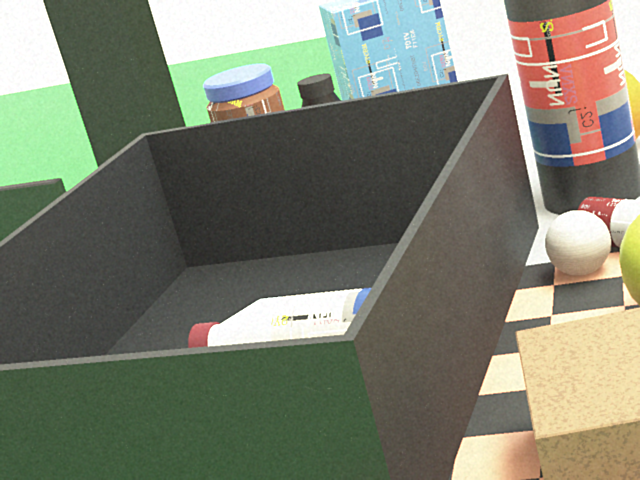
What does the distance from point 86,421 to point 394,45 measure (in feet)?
1.781

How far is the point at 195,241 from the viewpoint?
98.4 cm

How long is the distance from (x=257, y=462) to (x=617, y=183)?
1.445ft

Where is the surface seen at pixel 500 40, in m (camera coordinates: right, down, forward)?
(0.224, -0.248, 1.492)

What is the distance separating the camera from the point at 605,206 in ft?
2.672

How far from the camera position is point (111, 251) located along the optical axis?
89.1cm

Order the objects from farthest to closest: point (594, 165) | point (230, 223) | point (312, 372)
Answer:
point (230, 223) → point (594, 165) → point (312, 372)

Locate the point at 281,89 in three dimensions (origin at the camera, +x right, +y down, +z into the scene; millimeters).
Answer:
(-153, -597, 4765)

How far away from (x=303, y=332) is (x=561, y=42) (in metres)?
0.296

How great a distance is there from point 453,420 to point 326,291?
0.258 meters

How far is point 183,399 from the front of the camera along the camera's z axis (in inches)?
21.60

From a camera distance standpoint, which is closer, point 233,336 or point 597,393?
point 597,393

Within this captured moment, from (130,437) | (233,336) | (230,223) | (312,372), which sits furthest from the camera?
(230,223)

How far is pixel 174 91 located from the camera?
149.43 inches

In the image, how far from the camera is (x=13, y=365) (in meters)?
0.577

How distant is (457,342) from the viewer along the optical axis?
65.5 cm

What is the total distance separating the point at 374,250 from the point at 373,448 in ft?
1.338

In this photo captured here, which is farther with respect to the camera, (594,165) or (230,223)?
(230,223)

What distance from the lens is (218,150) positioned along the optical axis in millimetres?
943

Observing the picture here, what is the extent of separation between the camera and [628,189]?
2.923ft

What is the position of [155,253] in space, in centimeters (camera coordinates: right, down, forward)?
(-13.0, 1.1, 95.1)

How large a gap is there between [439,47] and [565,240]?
307 mm
